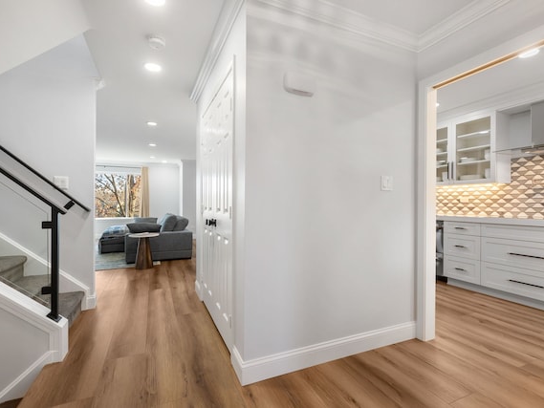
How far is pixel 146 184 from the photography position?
928 cm

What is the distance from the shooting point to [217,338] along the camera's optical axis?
7.51 feet

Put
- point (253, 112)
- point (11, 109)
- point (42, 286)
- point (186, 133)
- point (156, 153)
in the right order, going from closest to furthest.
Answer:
point (253, 112) → point (42, 286) → point (11, 109) → point (186, 133) → point (156, 153)

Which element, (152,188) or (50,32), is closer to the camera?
(50,32)

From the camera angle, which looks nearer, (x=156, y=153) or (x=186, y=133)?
(x=186, y=133)

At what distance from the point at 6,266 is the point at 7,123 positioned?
4.91ft

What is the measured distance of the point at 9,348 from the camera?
1825 mm

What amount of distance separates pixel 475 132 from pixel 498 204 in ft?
3.41

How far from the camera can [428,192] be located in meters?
2.24

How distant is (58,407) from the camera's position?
4.93 feet

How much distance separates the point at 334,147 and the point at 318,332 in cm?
131

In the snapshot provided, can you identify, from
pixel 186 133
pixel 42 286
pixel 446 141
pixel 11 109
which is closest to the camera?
pixel 42 286

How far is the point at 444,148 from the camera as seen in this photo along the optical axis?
4.27 meters

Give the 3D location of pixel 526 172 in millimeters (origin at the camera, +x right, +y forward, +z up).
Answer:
(3225, 3469, 401)

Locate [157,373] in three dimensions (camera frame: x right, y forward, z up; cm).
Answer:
(-76, 181, -112)

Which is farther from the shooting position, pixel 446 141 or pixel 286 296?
pixel 446 141

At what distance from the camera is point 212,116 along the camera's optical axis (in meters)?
2.56

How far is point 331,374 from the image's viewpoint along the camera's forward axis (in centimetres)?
180

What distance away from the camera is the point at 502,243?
327cm

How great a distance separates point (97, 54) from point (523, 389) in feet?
13.4

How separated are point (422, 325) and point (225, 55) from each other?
2680 millimetres

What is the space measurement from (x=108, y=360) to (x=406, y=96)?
10.0 ft

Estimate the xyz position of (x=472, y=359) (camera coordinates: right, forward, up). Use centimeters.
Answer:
(144, 197, -112)
